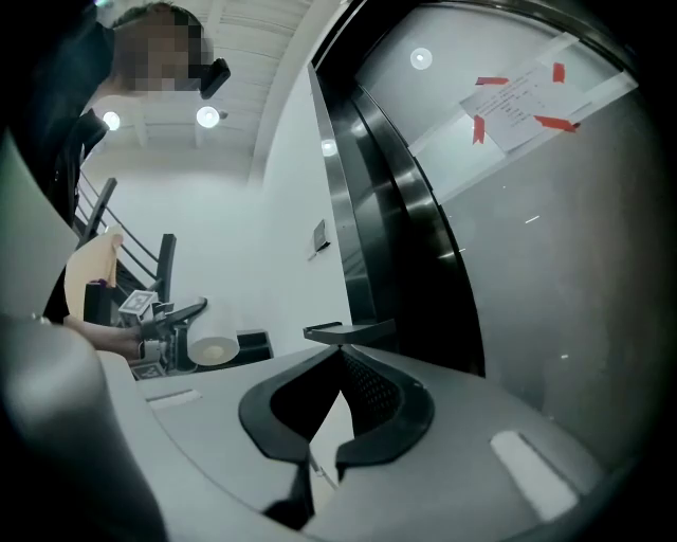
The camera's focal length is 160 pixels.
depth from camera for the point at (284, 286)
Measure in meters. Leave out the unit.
1.062
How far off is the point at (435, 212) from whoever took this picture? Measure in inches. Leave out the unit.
14.9
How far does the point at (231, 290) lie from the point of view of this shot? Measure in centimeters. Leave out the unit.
274.4
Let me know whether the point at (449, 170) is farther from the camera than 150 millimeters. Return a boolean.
True
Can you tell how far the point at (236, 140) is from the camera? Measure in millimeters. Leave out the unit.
3378
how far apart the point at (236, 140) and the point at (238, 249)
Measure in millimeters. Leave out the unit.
3384
